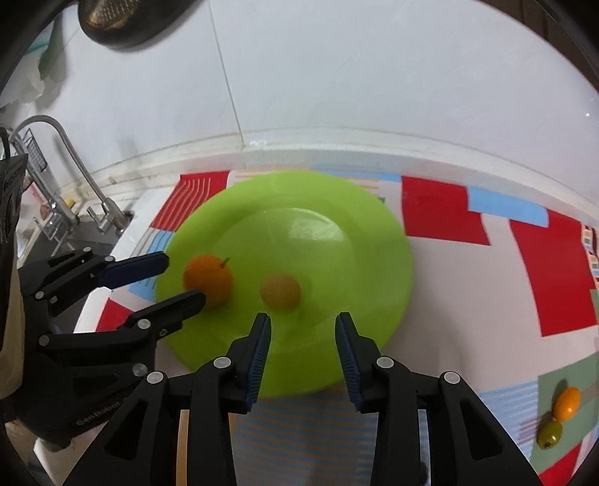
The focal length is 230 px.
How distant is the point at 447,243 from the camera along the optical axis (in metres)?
0.190

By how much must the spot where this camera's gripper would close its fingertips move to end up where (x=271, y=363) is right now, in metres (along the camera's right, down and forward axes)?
(-0.021, 0.032, 0.008)

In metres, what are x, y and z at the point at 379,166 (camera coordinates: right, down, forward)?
(0.083, -0.099, 0.229)

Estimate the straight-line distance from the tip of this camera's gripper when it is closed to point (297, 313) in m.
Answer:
0.035

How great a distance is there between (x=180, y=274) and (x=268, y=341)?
122mm

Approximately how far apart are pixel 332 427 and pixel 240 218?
200mm

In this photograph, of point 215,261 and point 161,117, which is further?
point 161,117

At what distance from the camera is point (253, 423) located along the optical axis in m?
0.123

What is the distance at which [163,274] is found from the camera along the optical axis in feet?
0.588

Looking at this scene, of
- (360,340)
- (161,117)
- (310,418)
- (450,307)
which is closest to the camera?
(360,340)

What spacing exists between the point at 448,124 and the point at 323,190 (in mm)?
159

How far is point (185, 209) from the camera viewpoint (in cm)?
24.4

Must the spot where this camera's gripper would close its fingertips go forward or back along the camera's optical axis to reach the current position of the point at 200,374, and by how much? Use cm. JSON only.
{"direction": "back", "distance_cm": 6.2}

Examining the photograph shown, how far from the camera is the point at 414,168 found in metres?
0.220

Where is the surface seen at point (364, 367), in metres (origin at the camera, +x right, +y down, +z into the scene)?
(0.022, 0.040, 0.075)

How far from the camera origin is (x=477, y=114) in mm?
154

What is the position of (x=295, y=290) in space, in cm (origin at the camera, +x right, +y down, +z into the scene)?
(-0.5, 2.4, 16.7)

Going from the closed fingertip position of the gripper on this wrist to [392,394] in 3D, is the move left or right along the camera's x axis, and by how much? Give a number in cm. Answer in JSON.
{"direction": "right", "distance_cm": 2.7}

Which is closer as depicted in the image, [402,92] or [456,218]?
[402,92]

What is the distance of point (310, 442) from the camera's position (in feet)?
0.370

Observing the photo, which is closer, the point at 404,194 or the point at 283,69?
the point at 283,69

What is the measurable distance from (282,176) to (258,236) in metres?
0.076

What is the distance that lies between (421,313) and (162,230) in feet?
0.899

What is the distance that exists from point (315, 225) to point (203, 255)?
0.102m

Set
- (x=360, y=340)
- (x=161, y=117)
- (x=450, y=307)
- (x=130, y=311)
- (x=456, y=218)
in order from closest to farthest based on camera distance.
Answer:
(x=360, y=340)
(x=450, y=307)
(x=130, y=311)
(x=456, y=218)
(x=161, y=117)

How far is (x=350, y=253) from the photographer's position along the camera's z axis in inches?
7.34

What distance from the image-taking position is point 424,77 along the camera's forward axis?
146mm
